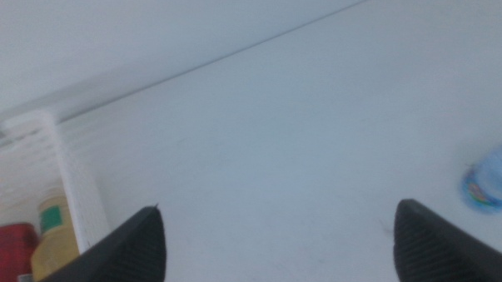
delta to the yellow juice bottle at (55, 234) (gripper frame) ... Left 24.9 centimetres, down 19.3 centimetres and forward 27.1 centimetres.
